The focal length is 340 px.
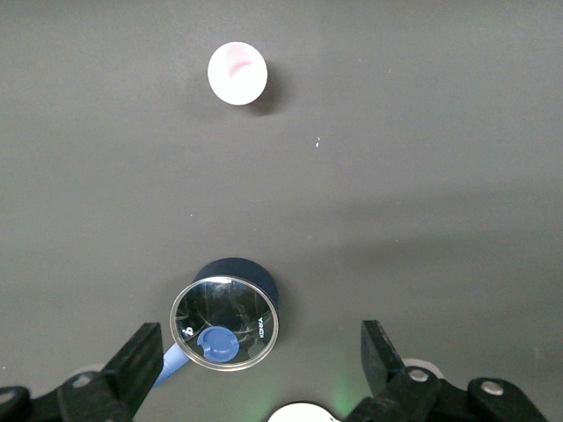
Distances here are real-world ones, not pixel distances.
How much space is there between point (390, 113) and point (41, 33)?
531 mm

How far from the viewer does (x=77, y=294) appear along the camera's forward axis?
0.62m

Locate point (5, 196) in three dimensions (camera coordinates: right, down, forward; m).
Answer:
(-0.471, -0.031, 0.572)

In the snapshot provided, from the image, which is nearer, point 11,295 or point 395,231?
point 395,231

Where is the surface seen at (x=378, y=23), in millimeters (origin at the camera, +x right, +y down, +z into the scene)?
(135, -274, 483)

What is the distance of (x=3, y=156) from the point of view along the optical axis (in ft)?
1.81

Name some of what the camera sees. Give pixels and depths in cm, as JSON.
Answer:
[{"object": "dark blue saucepan", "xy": [230, 316], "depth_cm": 53.0}]

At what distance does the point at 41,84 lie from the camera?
0.52 metres

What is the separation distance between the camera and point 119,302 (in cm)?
62.5

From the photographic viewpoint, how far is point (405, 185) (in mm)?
549

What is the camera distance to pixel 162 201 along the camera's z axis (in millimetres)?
568

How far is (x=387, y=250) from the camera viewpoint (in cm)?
58.1

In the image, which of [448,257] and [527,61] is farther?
[448,257]

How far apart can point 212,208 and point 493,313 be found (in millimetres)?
533

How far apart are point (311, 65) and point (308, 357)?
51.4 centimetres

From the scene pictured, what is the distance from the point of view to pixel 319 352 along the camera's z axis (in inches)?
25.34

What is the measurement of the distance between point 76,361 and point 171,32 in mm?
631
